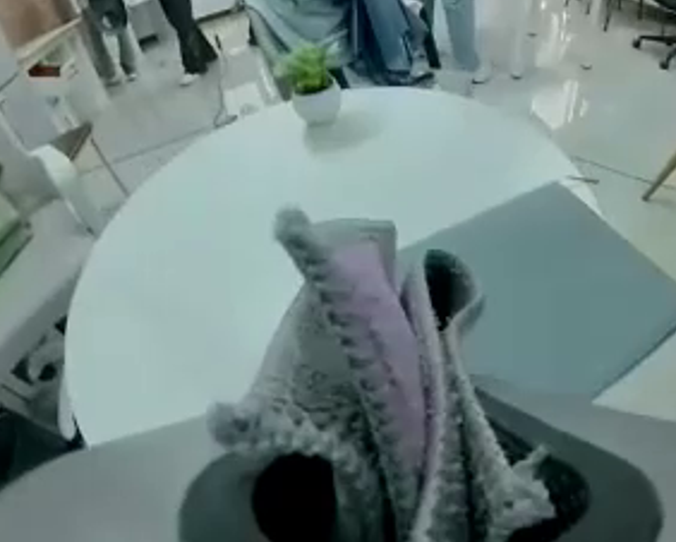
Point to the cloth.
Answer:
(379, 392)

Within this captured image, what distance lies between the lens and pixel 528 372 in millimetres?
185

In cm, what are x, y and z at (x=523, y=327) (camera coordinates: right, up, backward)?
(11.0, -3.7, -20.2)

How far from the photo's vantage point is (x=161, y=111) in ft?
7.65

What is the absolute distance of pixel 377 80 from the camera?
0.89m

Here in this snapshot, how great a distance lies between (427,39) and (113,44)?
3.65 m

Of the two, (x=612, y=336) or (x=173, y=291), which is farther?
(x=173, y=291)

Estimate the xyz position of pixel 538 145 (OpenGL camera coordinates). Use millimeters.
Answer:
(197, 121, -307)

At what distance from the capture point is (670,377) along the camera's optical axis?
0.66 m

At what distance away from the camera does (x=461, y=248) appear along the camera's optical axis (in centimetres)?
24.8

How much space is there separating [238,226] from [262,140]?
0.477 feet

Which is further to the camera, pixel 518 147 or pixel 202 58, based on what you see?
pixel 202 58

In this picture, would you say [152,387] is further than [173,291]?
No

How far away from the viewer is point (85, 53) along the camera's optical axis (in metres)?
2.46

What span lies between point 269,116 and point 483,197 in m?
0.32

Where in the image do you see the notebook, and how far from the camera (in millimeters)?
(564,286), 207 millimeters

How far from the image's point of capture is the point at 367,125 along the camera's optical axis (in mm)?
394

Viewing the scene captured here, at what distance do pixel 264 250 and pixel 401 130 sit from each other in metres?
0.20

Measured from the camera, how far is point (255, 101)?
2.12 m

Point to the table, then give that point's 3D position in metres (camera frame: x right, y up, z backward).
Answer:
[209,248], at (-0.116, 0.018, -0.329)
